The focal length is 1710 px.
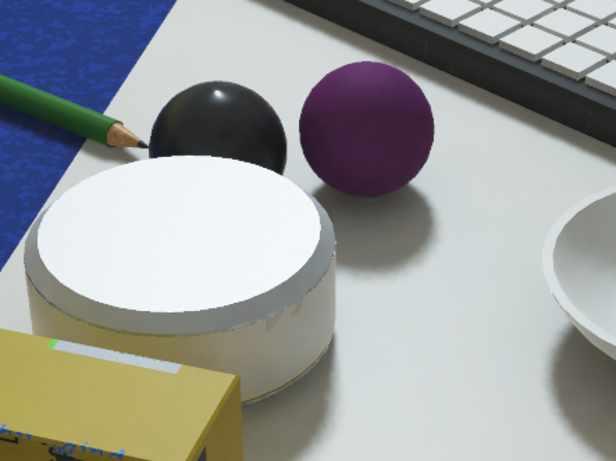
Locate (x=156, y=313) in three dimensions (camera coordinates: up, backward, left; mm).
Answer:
(-21, -436, 39)

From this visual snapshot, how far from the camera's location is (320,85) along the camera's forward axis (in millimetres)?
530

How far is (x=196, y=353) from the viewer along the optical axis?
43.9 centimetres

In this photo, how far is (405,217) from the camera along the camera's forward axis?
535mm

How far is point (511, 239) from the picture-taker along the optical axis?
1.720 feet

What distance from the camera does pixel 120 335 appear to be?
1.435ft

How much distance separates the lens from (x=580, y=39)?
59.8cm

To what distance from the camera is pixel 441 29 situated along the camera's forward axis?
0.612 meters

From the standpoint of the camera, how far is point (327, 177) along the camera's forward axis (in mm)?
530

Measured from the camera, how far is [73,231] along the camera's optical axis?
0.467 m
